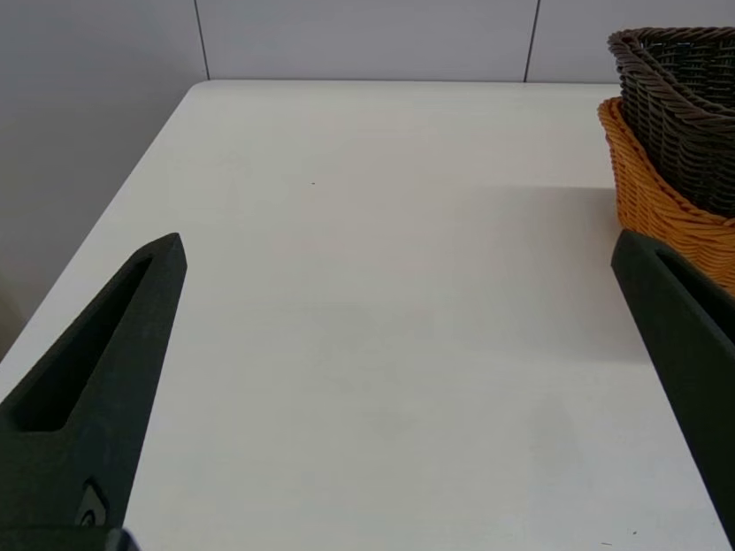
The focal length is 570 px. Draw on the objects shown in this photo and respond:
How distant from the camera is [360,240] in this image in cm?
44.8

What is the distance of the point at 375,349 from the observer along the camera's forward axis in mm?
364

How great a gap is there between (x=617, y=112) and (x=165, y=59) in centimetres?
50.2

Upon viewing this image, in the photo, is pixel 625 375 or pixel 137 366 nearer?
pixel 137 366

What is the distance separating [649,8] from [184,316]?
23.62 inches

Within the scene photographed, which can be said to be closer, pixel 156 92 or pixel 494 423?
pixel 494 423

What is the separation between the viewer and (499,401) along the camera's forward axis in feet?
1.10

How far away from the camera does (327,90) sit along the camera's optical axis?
0.65 metres

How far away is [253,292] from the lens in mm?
401

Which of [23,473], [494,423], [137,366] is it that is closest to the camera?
[23,473]

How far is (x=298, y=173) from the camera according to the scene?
518 mm

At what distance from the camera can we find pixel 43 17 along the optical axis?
2.073ft

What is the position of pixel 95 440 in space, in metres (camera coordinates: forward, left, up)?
(0.074, 0.036, -0.022)

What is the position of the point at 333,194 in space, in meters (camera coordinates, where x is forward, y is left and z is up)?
(0.495, 0.030, 0.070)

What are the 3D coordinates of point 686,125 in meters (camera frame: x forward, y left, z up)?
(0.329, -0.185, 0.087)

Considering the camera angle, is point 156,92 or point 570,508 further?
point 156,92

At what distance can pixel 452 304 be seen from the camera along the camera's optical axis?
0.40 meters

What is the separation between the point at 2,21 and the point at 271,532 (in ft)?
2.16

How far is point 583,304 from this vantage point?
15.78 inches

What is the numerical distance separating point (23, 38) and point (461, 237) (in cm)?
56.3

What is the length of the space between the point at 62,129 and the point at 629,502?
0.75 m

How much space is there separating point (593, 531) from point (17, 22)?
74.3 cm

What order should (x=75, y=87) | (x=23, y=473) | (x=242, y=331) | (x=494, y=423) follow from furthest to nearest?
(x=75, y=87)
(x=242, y=331)
(x=494, y=423)
(x=23, y=473)
